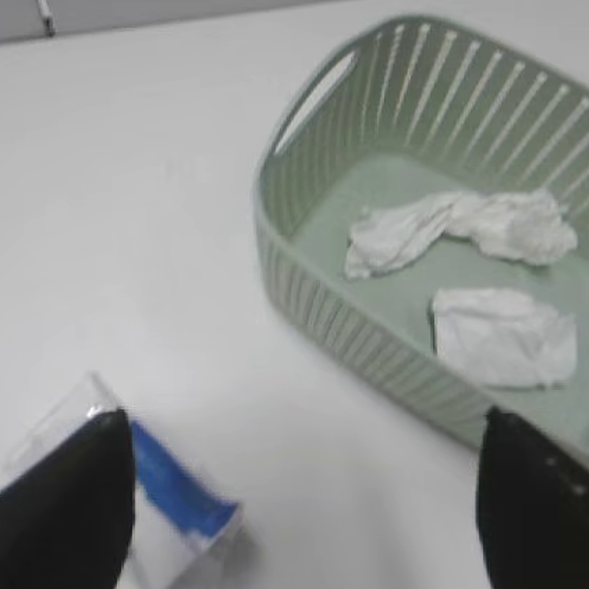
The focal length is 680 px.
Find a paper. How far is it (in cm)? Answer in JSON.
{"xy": [500, 337], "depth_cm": 33.9}
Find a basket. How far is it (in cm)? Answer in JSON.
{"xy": [422, 107], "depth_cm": 33.2}
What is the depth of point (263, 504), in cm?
30.5
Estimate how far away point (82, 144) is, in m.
0.370
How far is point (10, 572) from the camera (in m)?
0.073
